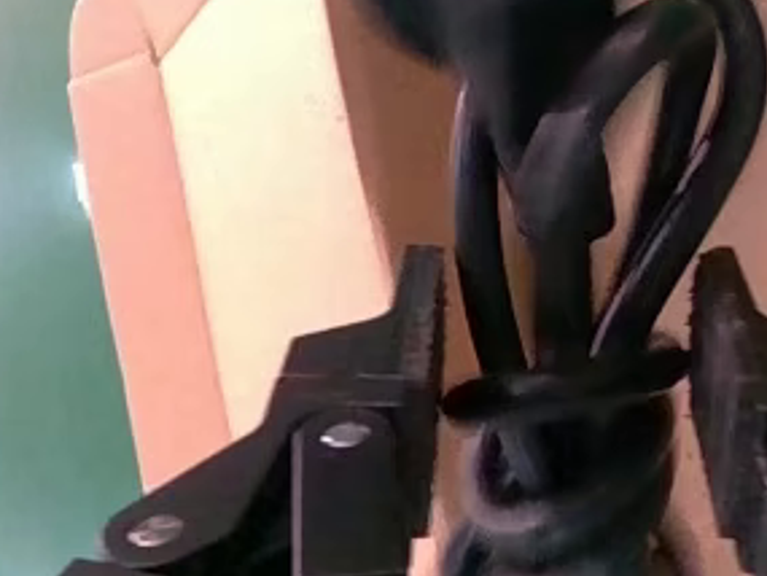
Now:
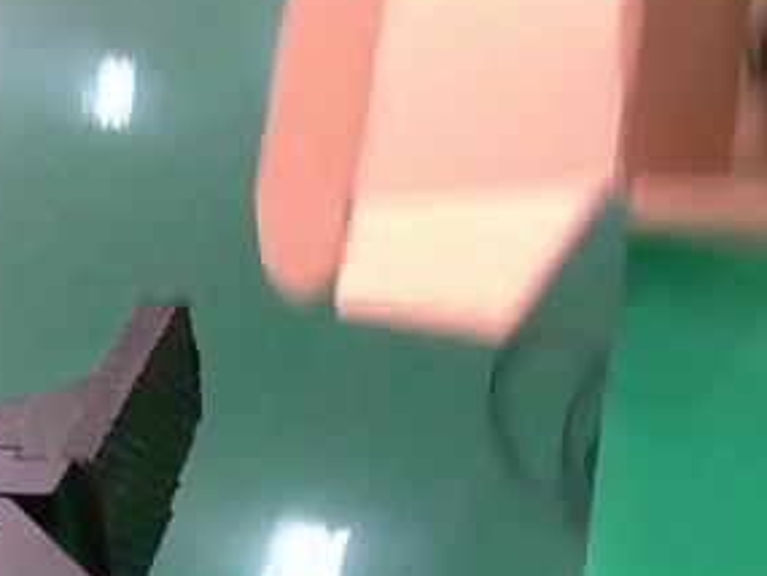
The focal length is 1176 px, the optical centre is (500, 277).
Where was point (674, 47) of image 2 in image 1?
hidden
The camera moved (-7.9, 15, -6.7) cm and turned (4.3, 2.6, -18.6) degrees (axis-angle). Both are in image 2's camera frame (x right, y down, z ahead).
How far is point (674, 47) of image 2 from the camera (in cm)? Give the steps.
Same point in image 1: hidden, so can't triangulate
Depth ≈ 32.0 cm
